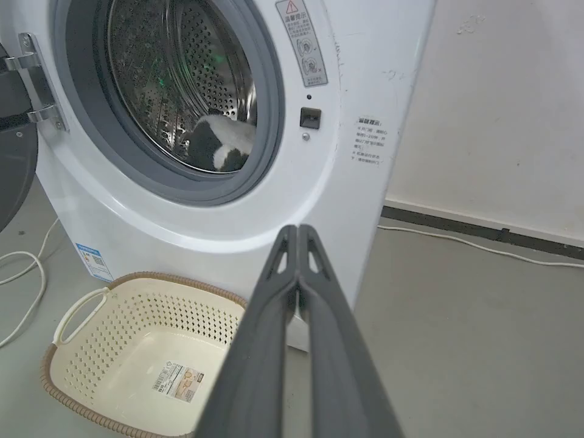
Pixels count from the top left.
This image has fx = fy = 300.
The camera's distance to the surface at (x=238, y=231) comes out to 0.47 metres.
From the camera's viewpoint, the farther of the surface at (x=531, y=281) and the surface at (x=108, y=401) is the surface at (x=531, y=281).
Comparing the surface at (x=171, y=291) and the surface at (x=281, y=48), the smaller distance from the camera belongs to the surface at (x=281, y=48).
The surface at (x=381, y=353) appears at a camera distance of 0.62 metres.
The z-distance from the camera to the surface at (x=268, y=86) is 0.32 metres.
